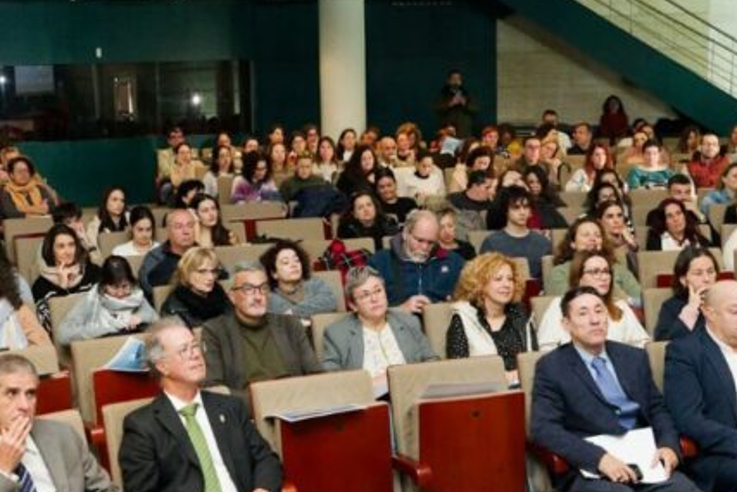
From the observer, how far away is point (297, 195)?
32.9 ft

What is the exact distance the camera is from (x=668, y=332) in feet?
19.0

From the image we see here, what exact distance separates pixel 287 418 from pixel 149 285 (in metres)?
2.95

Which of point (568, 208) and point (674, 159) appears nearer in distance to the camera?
point (568, 208)

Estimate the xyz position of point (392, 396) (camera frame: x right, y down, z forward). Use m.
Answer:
(0.09, 0.60, 4.69)

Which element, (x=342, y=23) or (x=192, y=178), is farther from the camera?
(x=342, y=23)

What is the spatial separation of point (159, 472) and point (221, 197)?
286 inches

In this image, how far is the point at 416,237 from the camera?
6770mm

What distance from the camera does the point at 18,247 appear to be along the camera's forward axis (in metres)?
7.86

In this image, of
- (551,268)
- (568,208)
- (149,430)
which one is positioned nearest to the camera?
(149,430)

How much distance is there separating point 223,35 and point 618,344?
43.0 feet

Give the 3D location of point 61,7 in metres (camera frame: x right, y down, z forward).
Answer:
(-4.27, -3.31, 15.98)

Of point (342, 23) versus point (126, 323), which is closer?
point (126, 323)

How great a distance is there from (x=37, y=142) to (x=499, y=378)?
1244cm

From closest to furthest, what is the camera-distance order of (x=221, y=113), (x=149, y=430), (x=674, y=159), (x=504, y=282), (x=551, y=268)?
(x=149, y=430) < (x=504, y=282) < (x=551, y=268) < (x=674, y=159) < (x=221, y=113)

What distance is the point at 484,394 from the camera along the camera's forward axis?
14.6 ft

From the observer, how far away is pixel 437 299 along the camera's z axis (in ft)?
22.4

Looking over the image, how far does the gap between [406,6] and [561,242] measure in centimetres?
1175

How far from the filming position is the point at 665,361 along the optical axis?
191 inches

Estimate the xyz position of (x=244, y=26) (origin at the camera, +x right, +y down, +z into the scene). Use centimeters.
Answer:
(-185, -324, 1726)

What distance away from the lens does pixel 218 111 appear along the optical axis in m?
17.4

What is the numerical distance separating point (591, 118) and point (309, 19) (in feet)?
16.1

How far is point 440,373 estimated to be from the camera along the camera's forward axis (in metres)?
4.79
